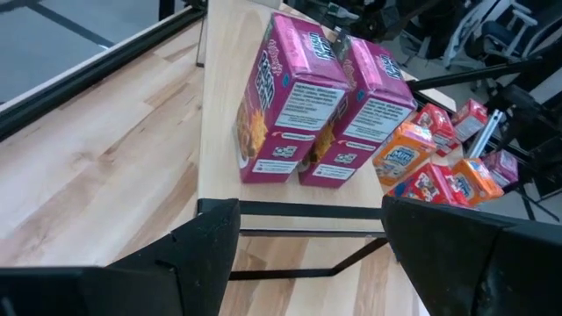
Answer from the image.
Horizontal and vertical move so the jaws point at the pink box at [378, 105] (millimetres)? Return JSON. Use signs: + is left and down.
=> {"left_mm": -56, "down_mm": -24}
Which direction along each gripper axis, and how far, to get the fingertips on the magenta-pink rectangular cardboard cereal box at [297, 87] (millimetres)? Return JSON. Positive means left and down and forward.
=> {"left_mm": 2, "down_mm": -38, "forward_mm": 84}
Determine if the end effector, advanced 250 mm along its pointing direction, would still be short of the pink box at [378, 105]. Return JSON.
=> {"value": false}
